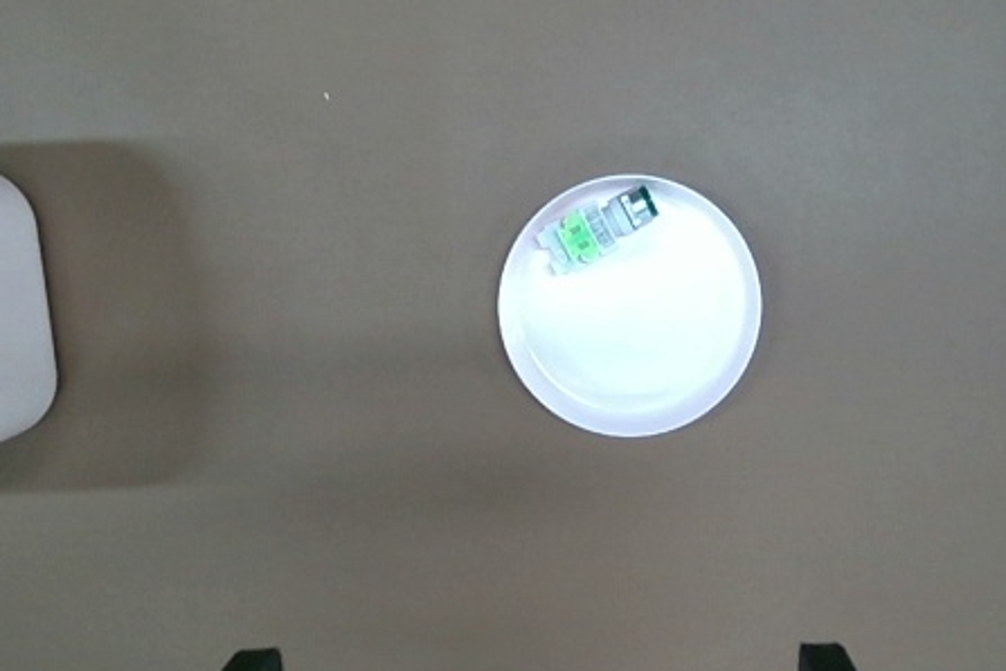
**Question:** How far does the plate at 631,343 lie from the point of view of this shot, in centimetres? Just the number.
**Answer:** 63

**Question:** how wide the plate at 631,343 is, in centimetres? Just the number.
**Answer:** 19

